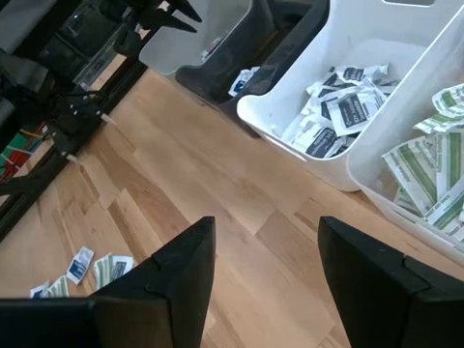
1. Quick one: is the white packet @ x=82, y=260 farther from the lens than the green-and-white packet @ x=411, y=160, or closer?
farther
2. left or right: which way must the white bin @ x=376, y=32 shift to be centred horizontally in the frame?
left
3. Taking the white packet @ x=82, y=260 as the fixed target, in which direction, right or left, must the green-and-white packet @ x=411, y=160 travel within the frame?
left
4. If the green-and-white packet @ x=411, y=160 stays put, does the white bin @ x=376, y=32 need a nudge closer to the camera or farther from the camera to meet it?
closer
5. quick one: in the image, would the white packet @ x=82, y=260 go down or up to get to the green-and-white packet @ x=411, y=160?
up
